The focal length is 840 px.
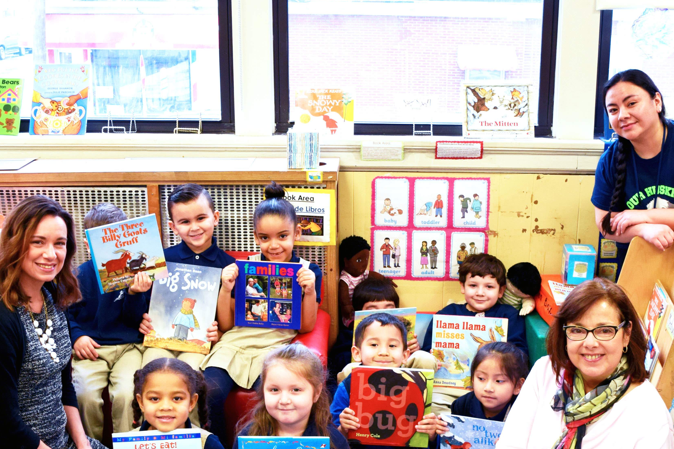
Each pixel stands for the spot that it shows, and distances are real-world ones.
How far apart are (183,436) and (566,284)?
206cm

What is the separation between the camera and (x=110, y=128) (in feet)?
14.3

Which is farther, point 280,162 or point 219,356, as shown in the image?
point 280,162

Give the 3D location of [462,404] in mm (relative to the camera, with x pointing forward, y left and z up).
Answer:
(3044, -461, -663)

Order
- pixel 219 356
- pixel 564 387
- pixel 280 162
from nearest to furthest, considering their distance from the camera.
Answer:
pixel 564 387
pixel 219 356
pixel 280 162

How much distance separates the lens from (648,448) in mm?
2130

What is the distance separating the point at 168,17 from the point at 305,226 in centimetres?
133

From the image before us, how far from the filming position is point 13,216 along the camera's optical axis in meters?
2.71

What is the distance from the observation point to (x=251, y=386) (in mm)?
3253

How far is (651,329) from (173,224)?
1.99 m

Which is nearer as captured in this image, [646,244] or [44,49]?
[646,244]

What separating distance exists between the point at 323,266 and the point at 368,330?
2.15ft

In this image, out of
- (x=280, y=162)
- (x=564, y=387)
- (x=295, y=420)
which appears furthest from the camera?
(x=280, y=162)

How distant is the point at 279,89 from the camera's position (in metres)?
4.30

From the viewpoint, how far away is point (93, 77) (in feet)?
14.3

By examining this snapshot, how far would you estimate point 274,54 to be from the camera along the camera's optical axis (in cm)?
425

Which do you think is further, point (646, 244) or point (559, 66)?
point (559, 66)

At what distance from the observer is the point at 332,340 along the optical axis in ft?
12.6

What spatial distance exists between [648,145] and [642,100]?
212 mm

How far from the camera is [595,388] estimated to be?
86.9 inches

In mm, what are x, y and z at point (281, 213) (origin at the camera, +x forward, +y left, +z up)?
(3505, 227, 42)

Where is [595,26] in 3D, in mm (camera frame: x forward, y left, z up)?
(4051, -1228, 934)

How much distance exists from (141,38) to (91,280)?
140 centimetres
